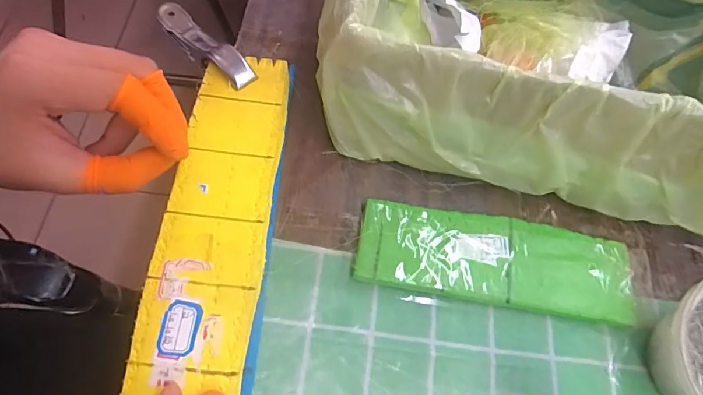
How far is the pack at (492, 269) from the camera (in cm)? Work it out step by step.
Opposite edges: (359, 235), (631, 285)
Physical span ≈ 18.1 cm
Span in the image = √((631 - 359)² + (285 - 235)²) = 277 px
Focal length ≈ 430 px
Distance from the camera = focal length × physical span / span in the image = 430 × 18.1 / 277 = 28.1 cm
